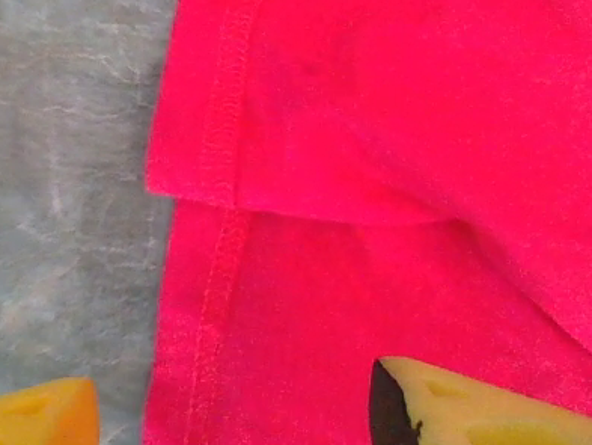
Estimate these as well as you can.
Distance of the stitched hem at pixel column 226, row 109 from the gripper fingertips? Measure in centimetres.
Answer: 8.1 centimetres
